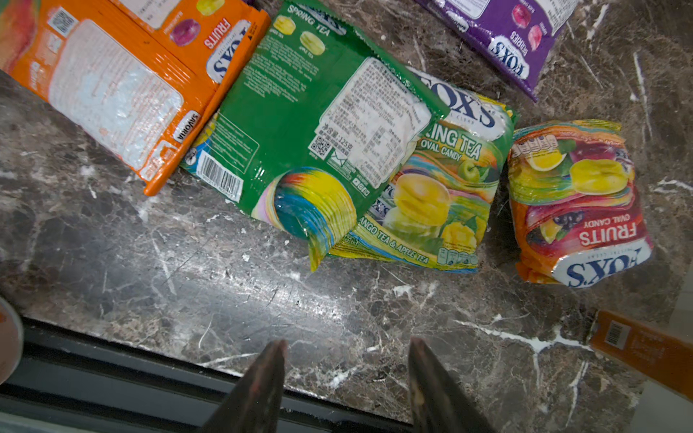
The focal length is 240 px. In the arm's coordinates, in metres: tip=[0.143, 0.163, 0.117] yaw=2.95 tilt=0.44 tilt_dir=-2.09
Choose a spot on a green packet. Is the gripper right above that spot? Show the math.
Green packet: pixel (301, 148)
Where the gripper would land: (324, 272)
Offset right in the image ≈ -0.016 m
Offset up in the image ≈ 0.086 m
Image right, in the arm's axes = (cos(yaw), sin(yaw)) = (cos(2.95), sin(2.95)) = (-0.982, 0.190)
Image up, in the arm's axes = (-sin(yaw), cos(yaw)) = (-0.190, -0.982)
Move = offset right × image right + offset up × image up = -0.016 × (-0.982, 0.190) + 0.086 × (-0.190, -0.982) = (-0.001, -0.087) m
Goal = tip + move = (0.143, 0.163) + (-0.001, -0.087) = (0.142, 0.076) m
Distance to move = √((-0.001)² + (-0.087)²) = 0.087 m
Lined up (within 0.02 m)? 0.087 ≥ 0.02, so no
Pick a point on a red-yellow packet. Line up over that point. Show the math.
Red-yellow packet: pixel (581, 232)
Where the gripper would land: (324, 272)
Offset right in the image ≈ 0.211 m
Offset up in the image ≈ 0.031 m
Image right, in the arm's axes = (cos(yaw), sin(yaw)) = (cos(2.95), sin(2.95)) = (-0.982, 0.190)
Image up, in the arm's axes = (-sin(yaw), cos(yaw)) = (-0.190, -0.982)
Move = offset right × image right + offset up × image up = 0.211 × (-0.982, 0.190) + 0.031 × (-0.190, -0.982) = (-0.213, 0.010) m
Goal = tip + move = (0.143, 0.163) + (-0.213, 0.010) = (-0.070, 0.173) m
Distance to move = √((-0.213)² + 0.010²) = 0.213 m
Lined up already (within 0.02 m)? 0.213 ≥ 0.02, so no
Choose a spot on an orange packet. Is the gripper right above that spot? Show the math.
Orange packet: pixel (631, 341)
Where the gripper would land: (324, 272)
Offset right in the image ≈ 0.282 m
Offset up in the image ≈ -0.069 m
Image right, in the arm's axes = (cos(yaw), sin(yaw)) = (cos(2.95), sin(2.95)) = (-0.982, 0.190)
Image up, in the arm's axes = (-sin(yaw), cos(yaw)) = (-0.190, -0.982)
Move = offset right × image right + offset up × image up = 0.282 × (-0.982, 0.190) + (-0.069) × (-0.190, -0.982) = (-0.264, 0.121) m
Goal = tip + move = (0.143, 0.163) + (-0.264, 0.121) = (-0.121, 0.284) m
Distance to move = √((-0.264)² + 0.121²) = 0.290 m
Lined up (within 0.02 m)? 0.290 ≥ 0.02, so no
